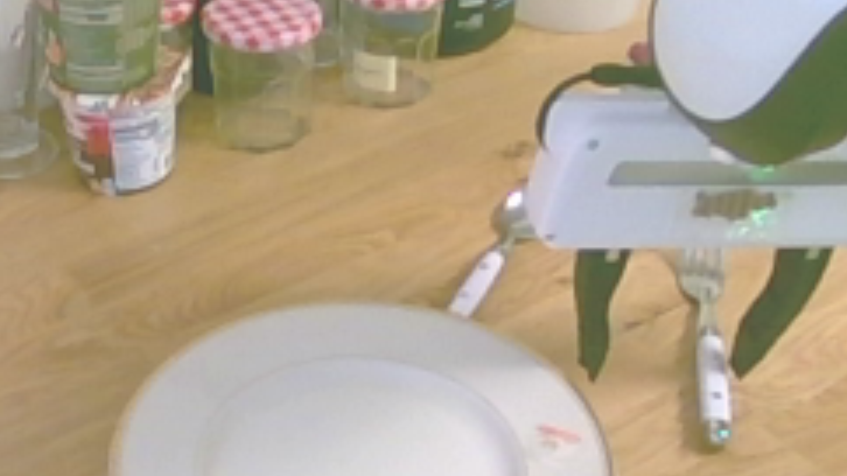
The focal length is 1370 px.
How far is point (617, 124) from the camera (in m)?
0.644
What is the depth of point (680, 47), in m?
0.503
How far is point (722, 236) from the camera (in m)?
0.686
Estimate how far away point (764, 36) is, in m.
0.471
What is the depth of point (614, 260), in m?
0.701
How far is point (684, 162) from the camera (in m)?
0.661
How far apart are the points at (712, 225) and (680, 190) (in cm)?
2.9
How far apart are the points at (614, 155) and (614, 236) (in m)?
0.048
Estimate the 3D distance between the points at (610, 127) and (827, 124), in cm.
17.4
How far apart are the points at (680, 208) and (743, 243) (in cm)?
4.3
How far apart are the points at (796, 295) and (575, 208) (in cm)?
14.5
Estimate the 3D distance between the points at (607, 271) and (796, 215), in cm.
9.5
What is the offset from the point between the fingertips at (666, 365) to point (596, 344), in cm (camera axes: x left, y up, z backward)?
4.6, 1.3, 2.8
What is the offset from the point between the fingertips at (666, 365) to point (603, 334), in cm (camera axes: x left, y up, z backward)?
4.4, 1.9, 3.2
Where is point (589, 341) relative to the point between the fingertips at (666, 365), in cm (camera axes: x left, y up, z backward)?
5.0, 1.5, 2.9
